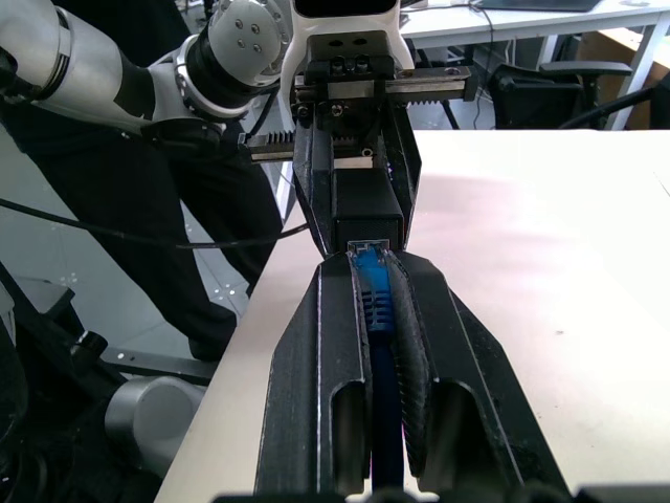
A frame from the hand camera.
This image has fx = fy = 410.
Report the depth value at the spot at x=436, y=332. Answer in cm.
6.5 centimeters.
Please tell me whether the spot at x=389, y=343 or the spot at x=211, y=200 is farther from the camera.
The spot at x=211, y=200.
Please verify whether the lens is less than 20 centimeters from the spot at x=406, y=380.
Yes.
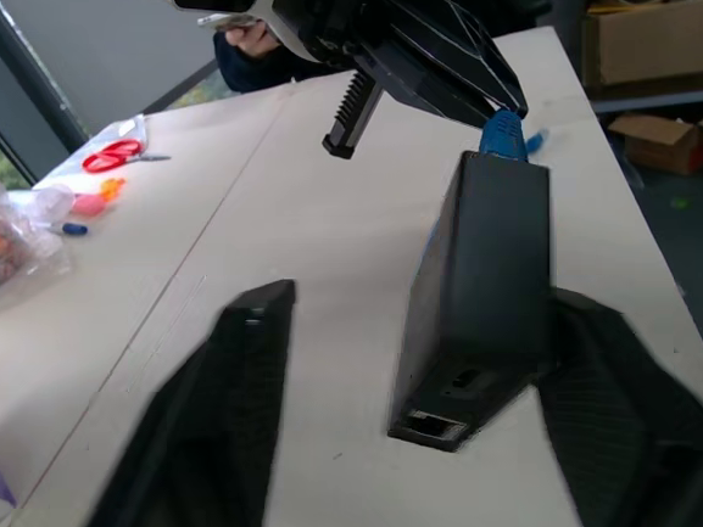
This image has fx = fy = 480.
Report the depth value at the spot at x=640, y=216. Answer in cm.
30.5 centimeters.
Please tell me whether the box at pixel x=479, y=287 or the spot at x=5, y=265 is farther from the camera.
The spot at x=5, y=265.
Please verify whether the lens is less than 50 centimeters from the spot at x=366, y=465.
Yes.
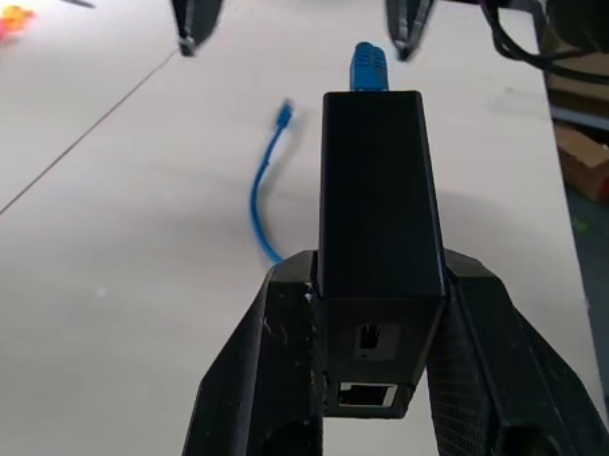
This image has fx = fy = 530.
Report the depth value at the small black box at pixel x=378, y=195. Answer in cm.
8.6 centimeters.
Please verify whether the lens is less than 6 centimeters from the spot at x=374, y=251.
No.
